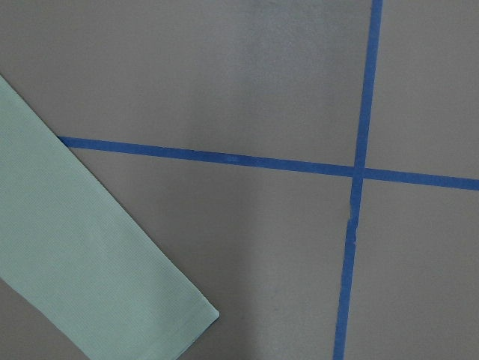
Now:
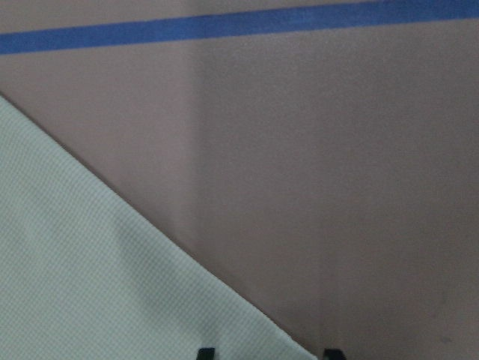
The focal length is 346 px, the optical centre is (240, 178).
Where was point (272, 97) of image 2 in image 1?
[216, 190]
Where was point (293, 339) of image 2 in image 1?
[210, 302]
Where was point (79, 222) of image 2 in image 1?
[117, 235]
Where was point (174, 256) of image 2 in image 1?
[161, 256]
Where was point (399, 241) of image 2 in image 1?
[262, 262]
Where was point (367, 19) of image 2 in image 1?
[260, 164]
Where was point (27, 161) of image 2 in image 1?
[96, 202]
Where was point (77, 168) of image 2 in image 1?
[120, 209]
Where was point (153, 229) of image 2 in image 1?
[152, 243]
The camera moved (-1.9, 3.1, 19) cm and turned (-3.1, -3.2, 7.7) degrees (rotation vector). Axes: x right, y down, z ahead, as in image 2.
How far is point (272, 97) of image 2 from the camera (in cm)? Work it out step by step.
In image 1: (216, 190)
Lens distortion: small
Corrected for the turn = (216, 190) rotated by (3.1, 3.2, -7.7) degrees = (236, 173)
Disparity in y = 173 - 97 = 76 px
Pixels from centre = 173 - 178 = -5 px
Depth = (focal length * move down - pixels from centre * move ahead) / disparity = (346 * 3.1 - (-5) * 19) / 76 = (1072.6 - (-95)) / 76 = 1167.6 / 76 = 15.4 cm
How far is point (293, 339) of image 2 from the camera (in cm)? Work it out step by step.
In image 1: (210, 302)
Lens distortion: small
Corrected for the turn = (210, 302) rotated by (3.1, 3.2, -7.7) degrees = (245, 283)
Disparity in y = 283 - 339 = -56 px
Pixels from centre = 283 - 178 = 105 px
Depth = (focal length * move down - pixels from centre * move ahead) / disparity = (346 * 3.1 - 105 * 19) / (-56) = (1072.6 - 1995) / (-56) = -922.4 / (-56) = 16.5 cm
